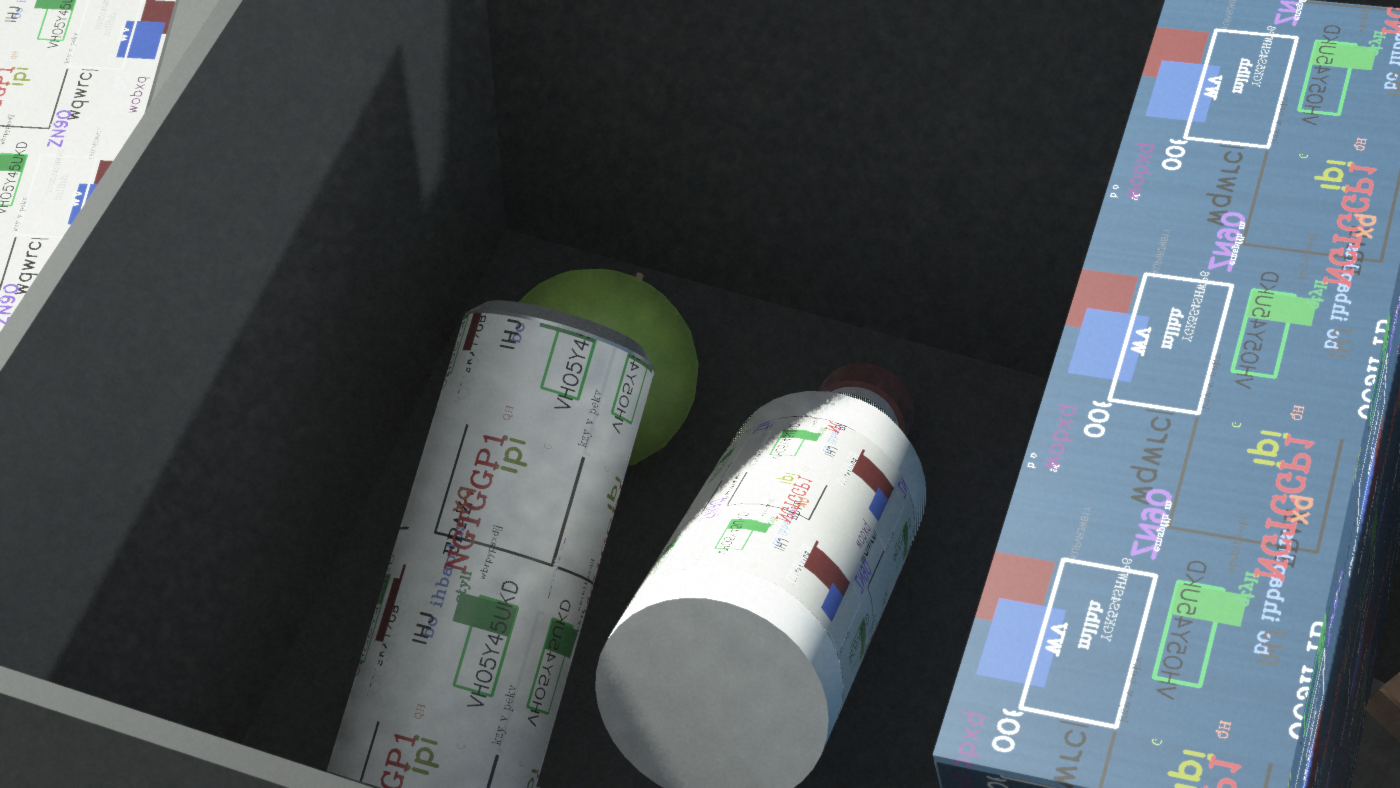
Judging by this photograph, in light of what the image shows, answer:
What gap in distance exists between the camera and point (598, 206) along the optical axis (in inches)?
28.95

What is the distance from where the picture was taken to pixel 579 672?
66.4cm

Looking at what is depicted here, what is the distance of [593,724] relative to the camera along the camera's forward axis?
2.148 feet

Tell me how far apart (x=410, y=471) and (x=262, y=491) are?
96 millimetres

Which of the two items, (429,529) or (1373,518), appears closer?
(1373,518)

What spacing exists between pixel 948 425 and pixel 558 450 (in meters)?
0.16

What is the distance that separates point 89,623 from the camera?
529 millimetres

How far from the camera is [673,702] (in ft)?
1.83

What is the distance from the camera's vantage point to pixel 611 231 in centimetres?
74.3

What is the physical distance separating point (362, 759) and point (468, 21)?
21.5cm

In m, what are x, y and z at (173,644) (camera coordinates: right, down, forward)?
(-0.131, 0.062, 0.581)

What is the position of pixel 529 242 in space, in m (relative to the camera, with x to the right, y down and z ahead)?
(-0.055, -0.049, 0.758)

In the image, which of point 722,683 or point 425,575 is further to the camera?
point 425,575

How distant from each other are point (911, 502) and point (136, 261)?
22.9cm

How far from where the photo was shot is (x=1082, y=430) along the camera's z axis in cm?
47.4

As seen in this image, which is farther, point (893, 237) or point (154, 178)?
point (893, 237)

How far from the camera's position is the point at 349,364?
65.0 centimetres

